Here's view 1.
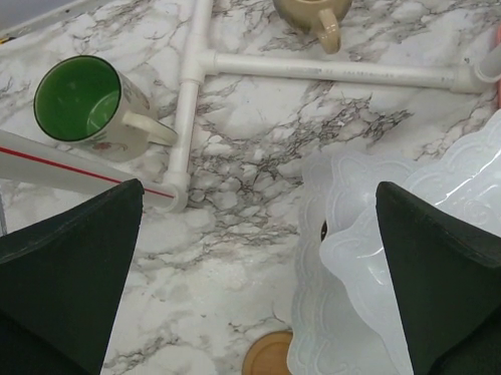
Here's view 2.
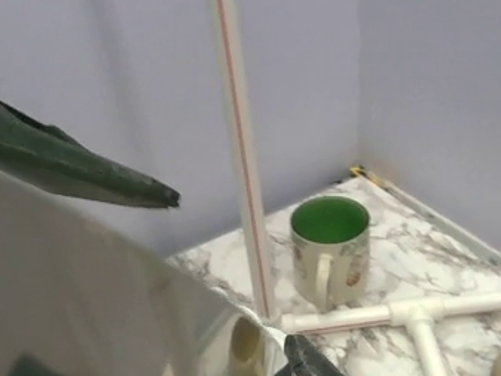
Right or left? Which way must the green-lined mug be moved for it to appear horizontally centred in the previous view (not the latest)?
right
